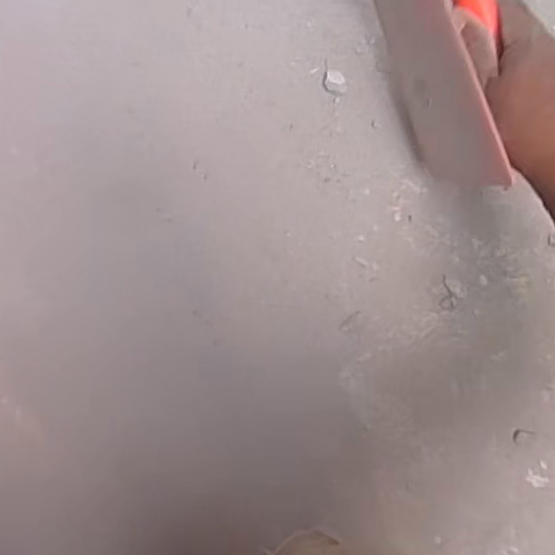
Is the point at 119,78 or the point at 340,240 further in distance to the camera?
the point at 340,240

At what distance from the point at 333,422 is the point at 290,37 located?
33.0cm

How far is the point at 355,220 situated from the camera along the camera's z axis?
567mm

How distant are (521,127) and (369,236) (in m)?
0.181

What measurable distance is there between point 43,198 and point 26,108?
72 millimetres

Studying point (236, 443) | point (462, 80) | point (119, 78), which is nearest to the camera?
point (462, 80)

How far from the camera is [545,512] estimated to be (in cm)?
64.2

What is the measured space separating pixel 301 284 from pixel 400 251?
0.301 feet

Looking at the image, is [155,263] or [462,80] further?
[155,263]

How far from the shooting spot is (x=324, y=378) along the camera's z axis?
22.88 inches

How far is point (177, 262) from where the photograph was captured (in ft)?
1.788

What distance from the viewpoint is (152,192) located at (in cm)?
53.3

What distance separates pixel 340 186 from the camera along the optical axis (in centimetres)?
56.0

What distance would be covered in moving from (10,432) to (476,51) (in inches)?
18.34

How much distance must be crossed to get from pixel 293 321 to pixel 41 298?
21.2 centimetres

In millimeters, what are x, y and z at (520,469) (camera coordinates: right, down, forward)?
(224, 176, 632)

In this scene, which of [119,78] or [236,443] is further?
[236,443]

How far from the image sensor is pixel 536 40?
16.77 inches

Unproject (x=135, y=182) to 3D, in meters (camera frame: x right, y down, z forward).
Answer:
(-0.117, -0.079, 0.529)

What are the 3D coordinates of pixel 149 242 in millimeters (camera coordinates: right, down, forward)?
(-107, -30, 540)

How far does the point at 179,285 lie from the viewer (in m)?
0.547

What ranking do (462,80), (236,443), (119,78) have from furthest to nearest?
(236,443), (119,78), (462,80)

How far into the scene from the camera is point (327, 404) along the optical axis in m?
0.584
